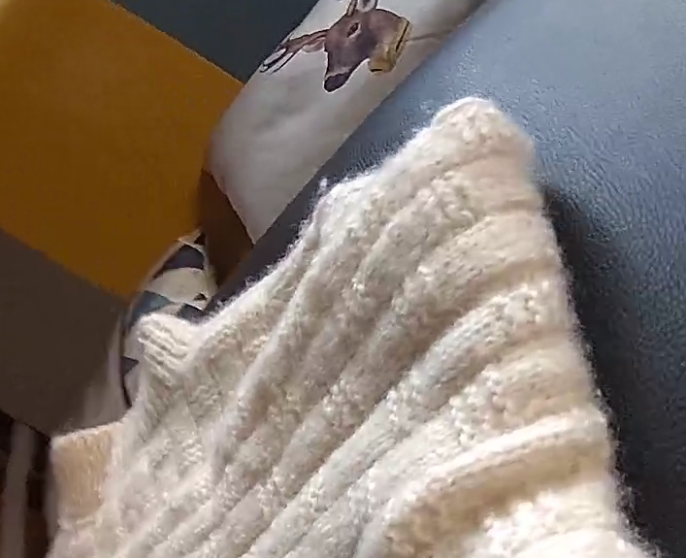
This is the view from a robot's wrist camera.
Operator: Which is at a greater distance from the camera, the spot at <102, 321> or the spot at <561, 99>? Answer in JSON.
Robot: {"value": "spot at <102, 321>"}
Operator: Camera-to-spot at <356, 212> range? In meters, please. Answer in JSON.
Robot: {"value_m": 0.175}
Operator: Who's closer to the camera, the spot at <422, 518> or the spot at <120, 531>? Answer in JSON.
Robot: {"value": "spot at <422, 518>"}
Operator: i need the depth for the spot at <473, 61>
In meters, please. Answer in JSON.
Robot: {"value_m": 0.234}
